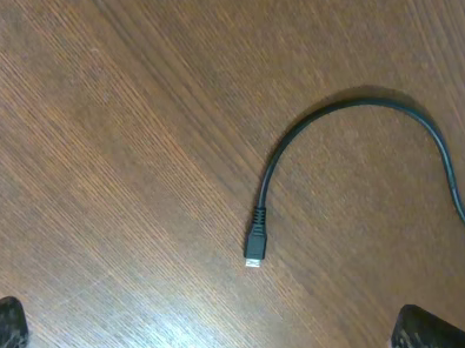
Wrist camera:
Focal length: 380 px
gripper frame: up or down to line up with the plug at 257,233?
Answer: Down
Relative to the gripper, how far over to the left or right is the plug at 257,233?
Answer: Right by 2.9 centimeters
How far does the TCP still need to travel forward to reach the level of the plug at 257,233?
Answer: 16.4 centimeters
